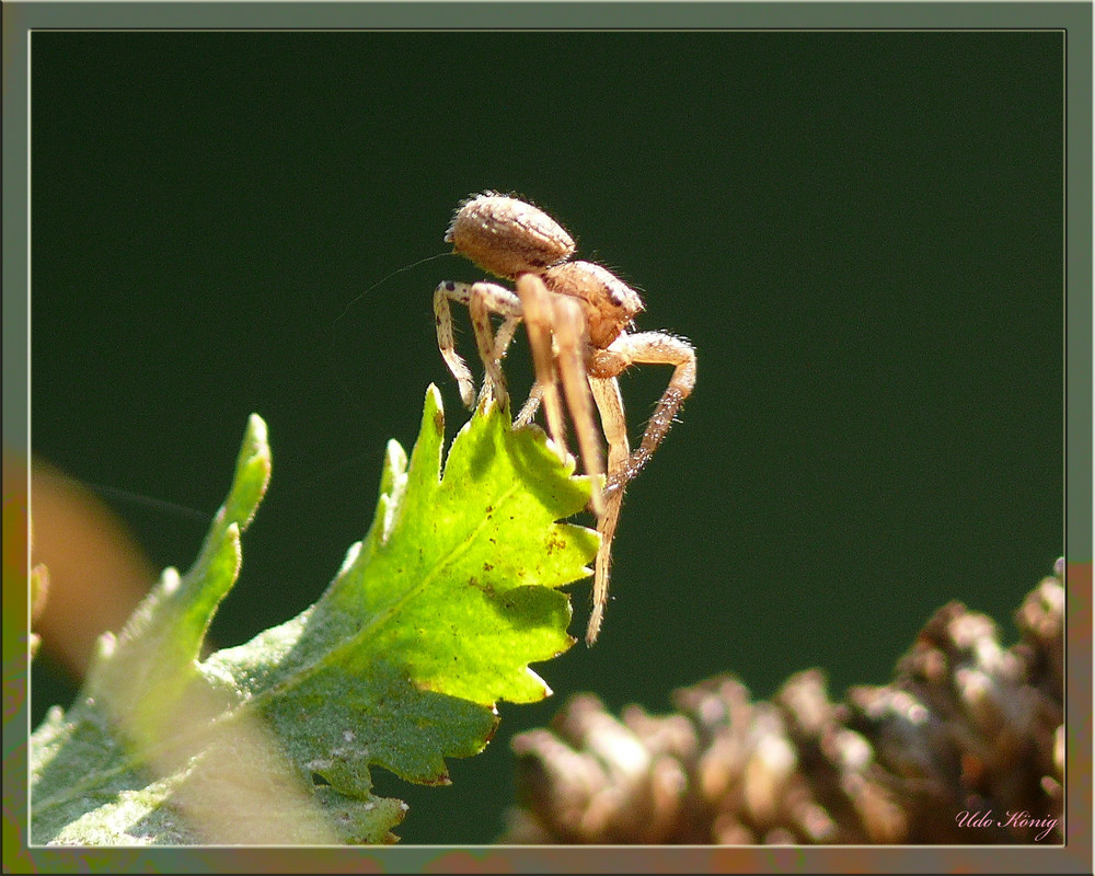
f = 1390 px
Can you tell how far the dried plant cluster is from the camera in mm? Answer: 32 mm
